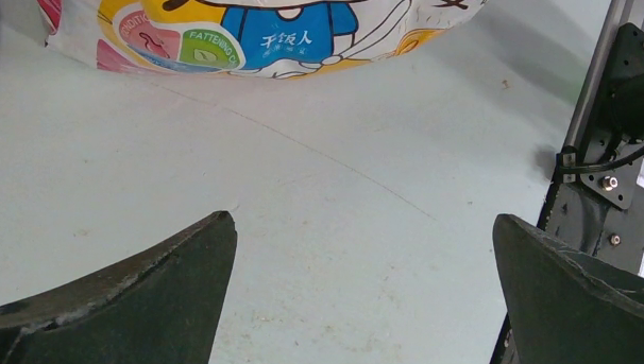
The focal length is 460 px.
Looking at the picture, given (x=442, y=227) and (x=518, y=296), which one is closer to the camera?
(x=518, y=296)

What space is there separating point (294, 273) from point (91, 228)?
0.454ft

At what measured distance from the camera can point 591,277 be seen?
0.286 feet

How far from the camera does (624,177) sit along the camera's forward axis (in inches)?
16.68

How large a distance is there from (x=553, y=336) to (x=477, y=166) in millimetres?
313

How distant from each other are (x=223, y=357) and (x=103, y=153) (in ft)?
0.527

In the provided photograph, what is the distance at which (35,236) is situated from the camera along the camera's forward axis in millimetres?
305

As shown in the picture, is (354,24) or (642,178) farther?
(642,178)

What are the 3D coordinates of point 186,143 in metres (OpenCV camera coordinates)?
(-0.096, -0.028, 0.336)

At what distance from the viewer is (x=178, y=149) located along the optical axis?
33.3 cm

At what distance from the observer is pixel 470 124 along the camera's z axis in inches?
15.73

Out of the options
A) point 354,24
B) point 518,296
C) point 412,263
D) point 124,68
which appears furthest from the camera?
point 412,263

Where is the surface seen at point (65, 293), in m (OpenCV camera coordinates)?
(-0.047, 0.021, 0.089)

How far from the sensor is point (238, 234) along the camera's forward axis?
33.7 centimetres

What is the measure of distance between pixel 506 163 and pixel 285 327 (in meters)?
0.239

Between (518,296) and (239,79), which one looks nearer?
(518,296)

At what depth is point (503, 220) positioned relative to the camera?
137mm

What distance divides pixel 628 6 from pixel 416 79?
0.950 feet

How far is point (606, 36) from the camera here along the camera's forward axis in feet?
1.490

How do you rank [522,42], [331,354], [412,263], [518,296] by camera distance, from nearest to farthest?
[518,296], [331,354], [412,263], [522,42]

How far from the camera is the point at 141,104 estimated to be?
0.331m

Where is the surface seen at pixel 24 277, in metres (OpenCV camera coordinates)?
(-0.182, 0.059, 0.301)

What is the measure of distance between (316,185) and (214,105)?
9.6cm
